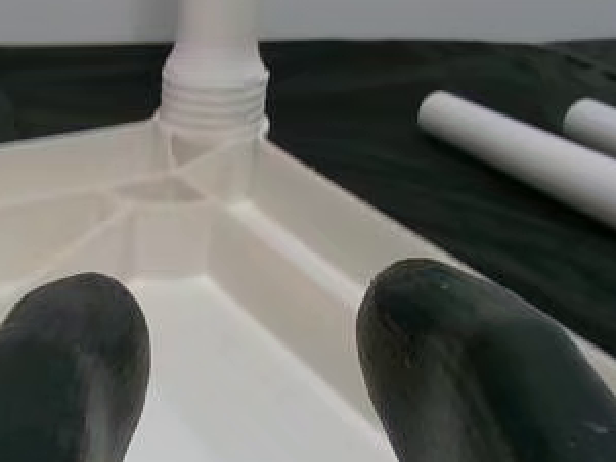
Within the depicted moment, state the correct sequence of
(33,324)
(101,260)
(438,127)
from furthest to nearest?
(438,127) > (101,260) > (33,324)

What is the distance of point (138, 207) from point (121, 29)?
0.790ft

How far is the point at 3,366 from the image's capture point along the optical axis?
69mm

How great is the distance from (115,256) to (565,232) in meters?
0.204

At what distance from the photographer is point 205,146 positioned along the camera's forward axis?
0.344 meters

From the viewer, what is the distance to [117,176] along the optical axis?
12.98 inches

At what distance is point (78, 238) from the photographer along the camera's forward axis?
0.310m

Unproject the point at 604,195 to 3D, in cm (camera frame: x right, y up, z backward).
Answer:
(12.8, 1.5, -38.8)

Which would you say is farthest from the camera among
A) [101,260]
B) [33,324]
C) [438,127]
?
[438,127]

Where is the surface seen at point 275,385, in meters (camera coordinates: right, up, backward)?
(-0.010, -0.048, -0.262)

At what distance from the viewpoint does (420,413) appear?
0.086m

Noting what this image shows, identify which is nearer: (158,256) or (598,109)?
(158,256)

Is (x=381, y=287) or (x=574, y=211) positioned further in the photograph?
(x=574, y=211)

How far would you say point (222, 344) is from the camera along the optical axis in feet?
0.929

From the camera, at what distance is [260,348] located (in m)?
0.284

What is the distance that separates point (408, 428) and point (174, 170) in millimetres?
264

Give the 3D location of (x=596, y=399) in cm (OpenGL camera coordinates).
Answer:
(2.3, -1.4, -7.1)

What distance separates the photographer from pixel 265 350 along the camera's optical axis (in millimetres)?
283

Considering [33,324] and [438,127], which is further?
[438,127]

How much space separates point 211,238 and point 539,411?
0.272 meters

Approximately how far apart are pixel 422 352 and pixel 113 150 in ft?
0.862

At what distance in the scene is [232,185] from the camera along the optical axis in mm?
352

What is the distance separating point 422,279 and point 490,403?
0.084ft
